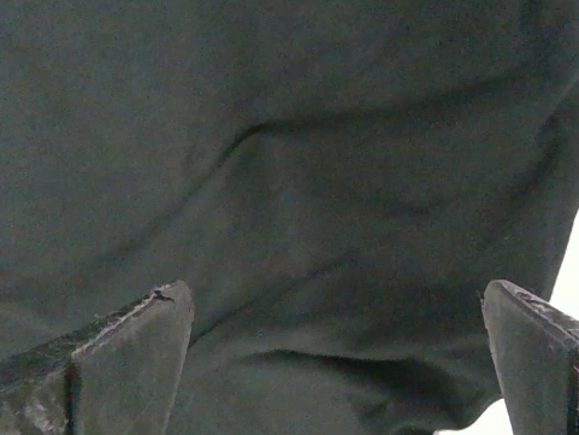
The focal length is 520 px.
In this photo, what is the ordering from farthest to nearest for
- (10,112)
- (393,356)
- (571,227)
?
(10,112)
(393,356)
(571,227)

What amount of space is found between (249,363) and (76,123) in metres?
0.14

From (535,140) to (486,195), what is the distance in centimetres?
3.0

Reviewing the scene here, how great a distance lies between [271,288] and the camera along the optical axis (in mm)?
249

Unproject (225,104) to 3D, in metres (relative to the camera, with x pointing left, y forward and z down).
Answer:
(0.028, 0.239, -0.051)

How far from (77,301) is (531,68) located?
24.4 cm

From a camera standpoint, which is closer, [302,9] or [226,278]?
[302,9]

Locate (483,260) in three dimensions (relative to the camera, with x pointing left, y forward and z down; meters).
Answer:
(-0.085, 0.221, 0.019)

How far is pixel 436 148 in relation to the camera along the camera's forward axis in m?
0.22

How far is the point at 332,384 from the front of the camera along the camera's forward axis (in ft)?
0.82

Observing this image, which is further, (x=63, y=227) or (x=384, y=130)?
(x=63, y=227)

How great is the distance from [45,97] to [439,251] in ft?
0.66

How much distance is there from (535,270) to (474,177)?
4.8cm

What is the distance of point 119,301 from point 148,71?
115 millimetres

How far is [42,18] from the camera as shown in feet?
0.84

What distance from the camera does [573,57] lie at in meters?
0.20

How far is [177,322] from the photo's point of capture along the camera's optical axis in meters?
0.14

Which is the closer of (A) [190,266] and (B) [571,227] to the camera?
(B) [571,227]

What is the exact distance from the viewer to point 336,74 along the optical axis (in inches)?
8.79

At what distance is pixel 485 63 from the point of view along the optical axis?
206mm

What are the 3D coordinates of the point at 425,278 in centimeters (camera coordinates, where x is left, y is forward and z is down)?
(-6.1, 22.9, 2.8)

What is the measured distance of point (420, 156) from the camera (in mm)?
220

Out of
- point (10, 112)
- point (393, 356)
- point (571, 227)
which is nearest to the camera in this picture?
point (571, 227)
